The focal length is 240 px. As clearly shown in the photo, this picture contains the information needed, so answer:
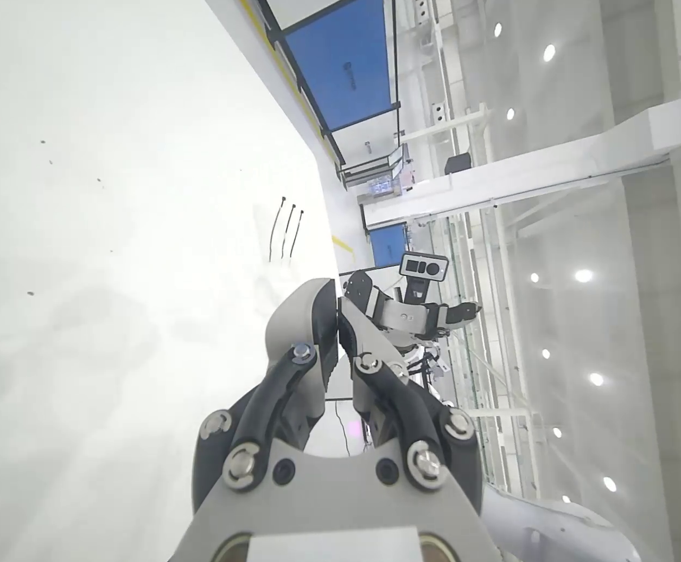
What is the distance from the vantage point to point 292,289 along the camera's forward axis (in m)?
0.420

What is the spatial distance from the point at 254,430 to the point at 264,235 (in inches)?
13.20

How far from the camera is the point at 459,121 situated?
322.3cm

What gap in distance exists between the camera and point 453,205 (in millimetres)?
3029

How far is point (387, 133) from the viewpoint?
90.80 inches

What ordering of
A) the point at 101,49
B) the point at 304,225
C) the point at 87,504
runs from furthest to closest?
the point at 304,225 > the point at 101,49 > the point at 87,504

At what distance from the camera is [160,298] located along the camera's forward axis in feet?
0.627

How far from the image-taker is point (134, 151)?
0.189 m

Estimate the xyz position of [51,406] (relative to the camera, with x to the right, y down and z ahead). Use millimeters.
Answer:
(-153, 66, 121)

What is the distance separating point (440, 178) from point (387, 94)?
1408mm

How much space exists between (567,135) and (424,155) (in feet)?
5.523

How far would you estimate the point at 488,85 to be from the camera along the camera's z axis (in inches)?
151.88

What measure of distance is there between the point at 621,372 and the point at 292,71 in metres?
4.772

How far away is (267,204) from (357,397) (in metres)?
0.366

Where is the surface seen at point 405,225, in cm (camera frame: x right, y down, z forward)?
(87.5, -73.7, 332.8)

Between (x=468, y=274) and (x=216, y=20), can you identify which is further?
(x=468, y=274)

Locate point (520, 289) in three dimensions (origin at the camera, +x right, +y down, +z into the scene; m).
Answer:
(2.821, 0.148, 3.888)

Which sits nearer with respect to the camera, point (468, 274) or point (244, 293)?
point (244, 293)

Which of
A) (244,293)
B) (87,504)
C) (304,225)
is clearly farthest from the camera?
(304,225)

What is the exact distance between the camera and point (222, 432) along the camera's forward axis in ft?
0.222

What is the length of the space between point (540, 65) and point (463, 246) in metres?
2.416

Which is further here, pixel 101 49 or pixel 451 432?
pixel 101 49

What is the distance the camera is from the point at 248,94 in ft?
1.238
